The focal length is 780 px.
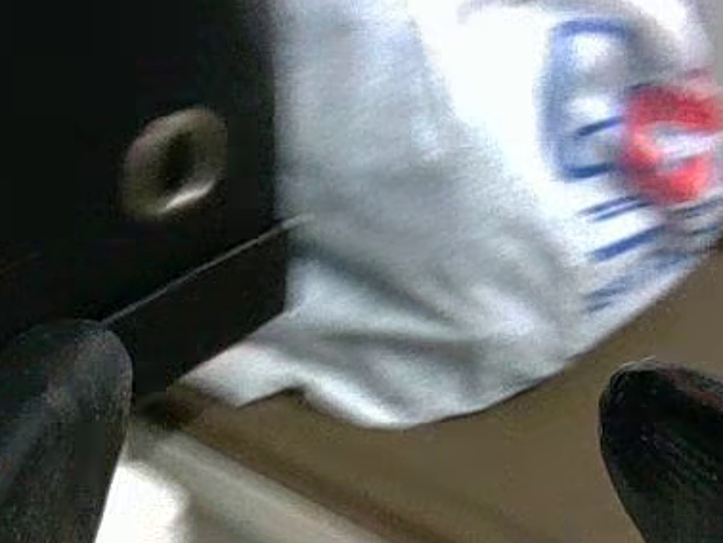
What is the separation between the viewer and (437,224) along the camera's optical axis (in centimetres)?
28.9

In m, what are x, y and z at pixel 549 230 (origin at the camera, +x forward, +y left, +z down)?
(0.299, -0.071, -0.015)

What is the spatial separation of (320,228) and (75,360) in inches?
8.64

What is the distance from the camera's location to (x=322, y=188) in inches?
11.66

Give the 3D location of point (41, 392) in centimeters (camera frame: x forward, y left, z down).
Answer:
(7.3, 3.1, 1.2)

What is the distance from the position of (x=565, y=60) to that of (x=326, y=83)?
96 millimetres

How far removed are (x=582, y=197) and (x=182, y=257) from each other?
0.593ft

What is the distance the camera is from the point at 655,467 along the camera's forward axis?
3.55 inches

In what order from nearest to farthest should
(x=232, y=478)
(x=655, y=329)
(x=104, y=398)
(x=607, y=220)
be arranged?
1. (x=104, y=398)
2. (x=232, y=478)
3. (x=607, y=220)
4. (x=655, y=329)

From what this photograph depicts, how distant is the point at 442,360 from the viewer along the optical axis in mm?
311

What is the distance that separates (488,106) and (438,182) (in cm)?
3.4

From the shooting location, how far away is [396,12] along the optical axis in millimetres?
293

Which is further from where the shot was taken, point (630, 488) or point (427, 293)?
point (427, 293)

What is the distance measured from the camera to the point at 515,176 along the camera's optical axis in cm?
29.2

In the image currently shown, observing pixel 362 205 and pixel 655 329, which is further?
pixel 655 329

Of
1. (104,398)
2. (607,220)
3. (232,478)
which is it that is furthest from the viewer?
(607,220)

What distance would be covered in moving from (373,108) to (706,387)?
0.714 ft

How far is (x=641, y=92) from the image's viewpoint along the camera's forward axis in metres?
0.34

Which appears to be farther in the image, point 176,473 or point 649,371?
point 176,473

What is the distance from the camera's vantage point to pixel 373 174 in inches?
11.37

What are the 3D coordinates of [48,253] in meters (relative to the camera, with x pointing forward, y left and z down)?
(0.175, 0.072, -0.004)

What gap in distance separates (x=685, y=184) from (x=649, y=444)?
293 millimetres

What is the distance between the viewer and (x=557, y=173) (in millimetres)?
310
